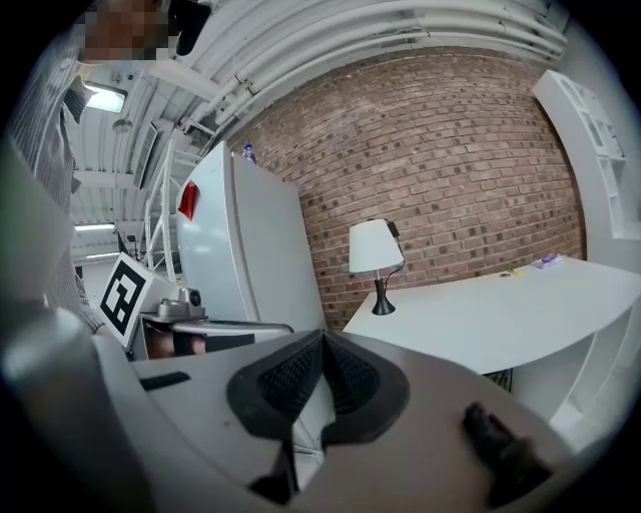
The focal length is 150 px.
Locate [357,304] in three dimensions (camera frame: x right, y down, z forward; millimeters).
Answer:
(213, 328, 930)

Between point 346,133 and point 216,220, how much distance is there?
0.960m

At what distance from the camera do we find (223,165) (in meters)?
0.439

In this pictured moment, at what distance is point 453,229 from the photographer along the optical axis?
682mm

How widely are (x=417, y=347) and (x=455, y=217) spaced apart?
74.0 centimetres

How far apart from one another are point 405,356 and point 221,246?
0.551 meters

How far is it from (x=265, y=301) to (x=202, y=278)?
0.291m

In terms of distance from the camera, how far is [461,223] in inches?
25.95

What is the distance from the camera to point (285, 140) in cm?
104.6

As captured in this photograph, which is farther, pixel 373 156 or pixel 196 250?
pixel 373 156

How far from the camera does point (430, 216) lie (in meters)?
0.728

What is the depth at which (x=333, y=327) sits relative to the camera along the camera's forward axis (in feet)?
3.300

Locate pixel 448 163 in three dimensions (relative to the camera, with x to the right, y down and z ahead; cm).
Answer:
(71.7, -51.5, 64.8)

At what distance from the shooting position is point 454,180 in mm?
648

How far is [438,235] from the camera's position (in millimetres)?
719

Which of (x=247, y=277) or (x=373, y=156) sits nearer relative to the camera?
(x=247, y=277)

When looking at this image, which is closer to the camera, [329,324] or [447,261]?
[447,261]

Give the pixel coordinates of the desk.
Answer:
(481, 312)
